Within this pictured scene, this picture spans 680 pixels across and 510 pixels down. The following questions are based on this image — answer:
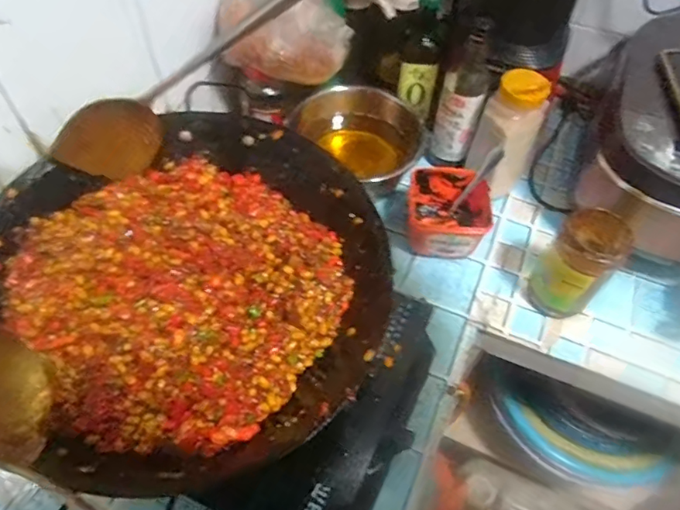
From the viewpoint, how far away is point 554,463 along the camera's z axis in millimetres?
921

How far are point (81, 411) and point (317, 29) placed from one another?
1.811 feet

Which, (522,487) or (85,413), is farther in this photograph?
(522,487)

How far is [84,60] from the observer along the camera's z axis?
55.0 centimetres

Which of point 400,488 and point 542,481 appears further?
point 542,481

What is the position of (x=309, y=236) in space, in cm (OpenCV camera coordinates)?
(-3.3, -2.0, 55.9)

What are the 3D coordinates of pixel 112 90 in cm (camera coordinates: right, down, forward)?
(-25.5, -18.4, 58.9)

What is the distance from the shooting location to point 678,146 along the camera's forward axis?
64.2cm

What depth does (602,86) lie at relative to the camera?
37.55 inches

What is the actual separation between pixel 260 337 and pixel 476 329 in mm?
328

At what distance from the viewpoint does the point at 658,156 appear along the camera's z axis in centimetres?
64.1

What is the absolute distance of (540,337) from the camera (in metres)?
0.71

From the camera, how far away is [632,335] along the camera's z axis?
2.342ft

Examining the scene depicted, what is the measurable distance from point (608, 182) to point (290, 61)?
45.3cm

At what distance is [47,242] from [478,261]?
1.821 feet

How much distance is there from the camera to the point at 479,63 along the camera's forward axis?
0.78m

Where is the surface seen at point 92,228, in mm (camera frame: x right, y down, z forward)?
(-247, -27, 526)

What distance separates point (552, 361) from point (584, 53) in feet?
1.82

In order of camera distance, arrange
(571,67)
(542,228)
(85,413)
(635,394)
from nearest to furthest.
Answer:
(85,413) < (635,394) < (542,228) < (571,67)

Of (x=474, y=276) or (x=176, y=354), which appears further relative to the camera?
(x=474, y=276)

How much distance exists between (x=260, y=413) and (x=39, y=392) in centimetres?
17.5

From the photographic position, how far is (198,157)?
0.60 metres

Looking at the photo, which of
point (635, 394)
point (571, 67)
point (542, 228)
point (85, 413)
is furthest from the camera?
point (571, 67)
